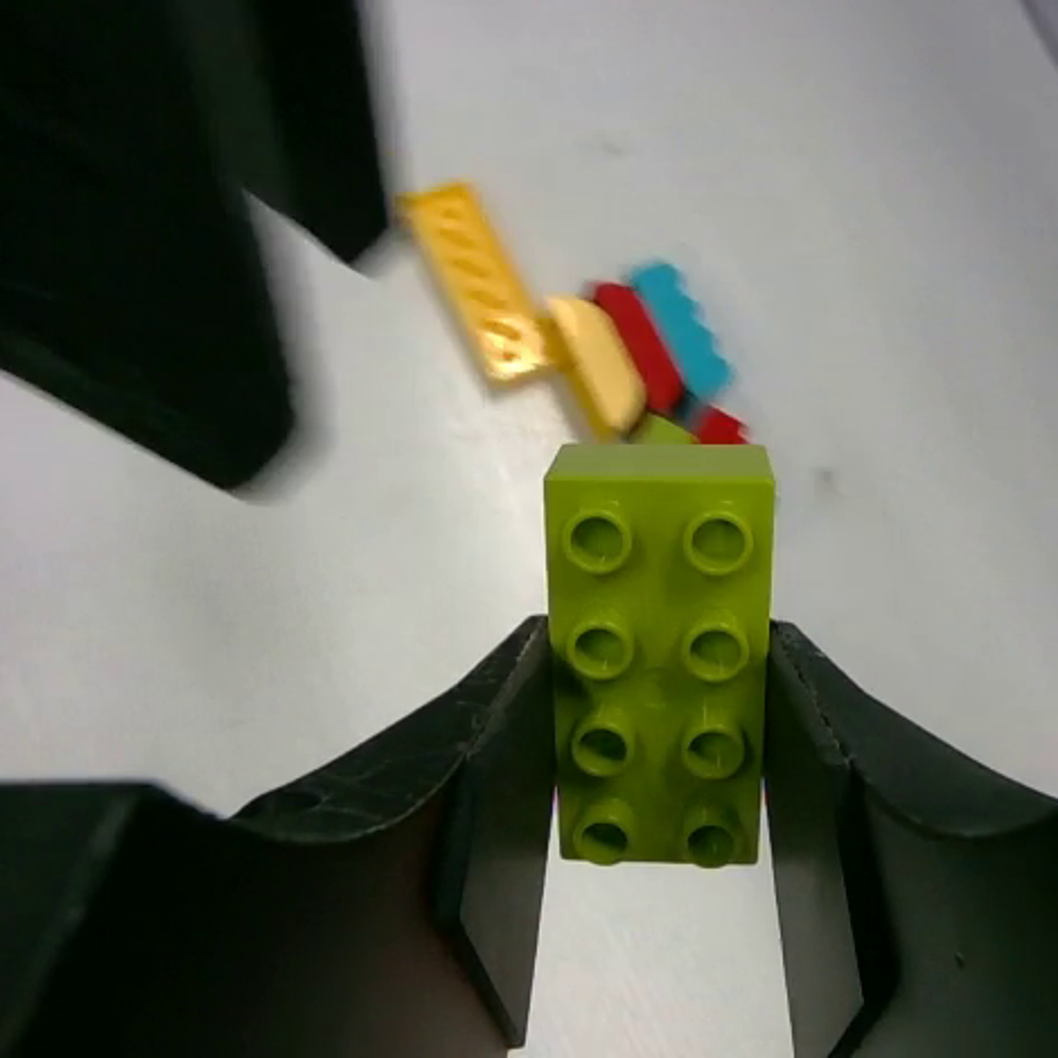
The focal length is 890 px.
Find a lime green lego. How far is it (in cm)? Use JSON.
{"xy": [657, 529], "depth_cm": 12.1}
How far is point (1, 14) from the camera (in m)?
0.070
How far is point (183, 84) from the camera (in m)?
0.074
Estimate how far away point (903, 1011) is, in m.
0.063
